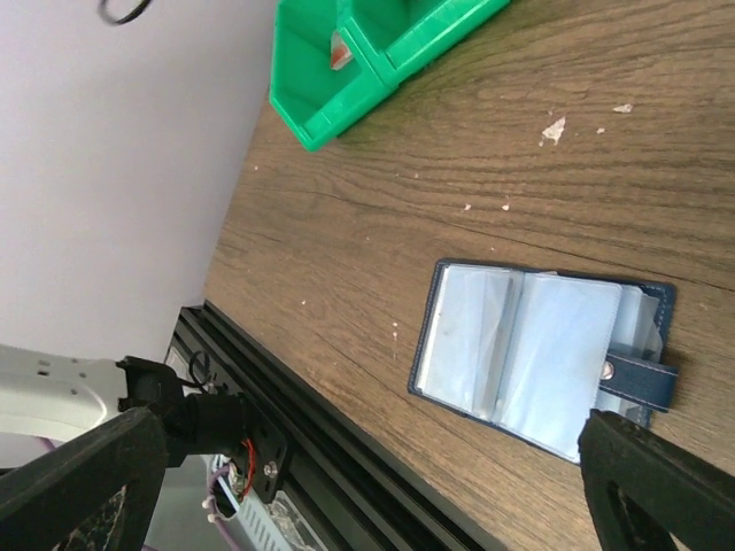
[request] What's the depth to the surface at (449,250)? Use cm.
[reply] 34.3 centimeters
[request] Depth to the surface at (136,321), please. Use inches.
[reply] 27.9 inches
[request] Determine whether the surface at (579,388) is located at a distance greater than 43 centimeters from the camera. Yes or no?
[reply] no
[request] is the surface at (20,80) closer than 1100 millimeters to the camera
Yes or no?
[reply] yes
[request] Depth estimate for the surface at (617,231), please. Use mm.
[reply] 254 millimeters
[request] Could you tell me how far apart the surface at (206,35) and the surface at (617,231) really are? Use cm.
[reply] 65.8 centimeters
